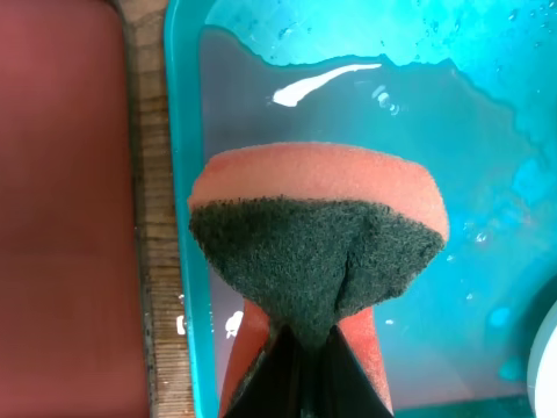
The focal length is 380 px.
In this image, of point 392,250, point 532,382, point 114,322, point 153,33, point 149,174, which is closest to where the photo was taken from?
point 392,250

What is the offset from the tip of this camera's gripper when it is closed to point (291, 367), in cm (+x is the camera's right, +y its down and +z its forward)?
(-0.4, -0.4, -2.4)

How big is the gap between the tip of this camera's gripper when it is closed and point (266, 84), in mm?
140

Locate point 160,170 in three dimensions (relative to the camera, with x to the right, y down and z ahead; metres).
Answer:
(-0.061, -0.020, 0.203)

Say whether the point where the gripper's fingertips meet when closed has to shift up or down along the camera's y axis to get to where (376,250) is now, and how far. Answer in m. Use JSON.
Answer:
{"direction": "up", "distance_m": 0.025}

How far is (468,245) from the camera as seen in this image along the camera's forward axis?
23.2 centimetres

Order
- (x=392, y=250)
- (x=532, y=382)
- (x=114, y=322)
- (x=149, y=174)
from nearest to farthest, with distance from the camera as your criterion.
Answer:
(x=392, y=250), (x=149, y=174), (x=114, y=322), (x=532, y=382)

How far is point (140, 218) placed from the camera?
21.0cm

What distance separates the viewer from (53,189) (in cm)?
20.1

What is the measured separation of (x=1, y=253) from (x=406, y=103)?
23.1 centimetres

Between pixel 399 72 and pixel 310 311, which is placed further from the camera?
pixel 399 72

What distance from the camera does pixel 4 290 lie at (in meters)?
0.216

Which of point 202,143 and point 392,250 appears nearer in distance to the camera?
point 392,250

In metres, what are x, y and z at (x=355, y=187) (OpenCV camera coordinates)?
(0.016, -0.004, 0.077)

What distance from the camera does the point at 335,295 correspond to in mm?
81

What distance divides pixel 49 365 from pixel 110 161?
13.2 centimetres

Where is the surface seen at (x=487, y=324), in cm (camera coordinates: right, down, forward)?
(14.7, 8.1, 25.2)

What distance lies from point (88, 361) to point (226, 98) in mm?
177

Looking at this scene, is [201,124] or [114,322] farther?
[114,322]

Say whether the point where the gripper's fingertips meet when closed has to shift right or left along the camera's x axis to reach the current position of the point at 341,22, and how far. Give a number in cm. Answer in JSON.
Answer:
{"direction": "right", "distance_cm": 2.5}

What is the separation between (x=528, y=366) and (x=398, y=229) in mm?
264

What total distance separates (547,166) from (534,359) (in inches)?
5.43

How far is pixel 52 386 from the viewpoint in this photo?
238mm

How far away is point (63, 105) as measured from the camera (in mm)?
189

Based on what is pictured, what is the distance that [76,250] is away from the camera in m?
0.212

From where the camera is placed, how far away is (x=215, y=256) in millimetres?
83
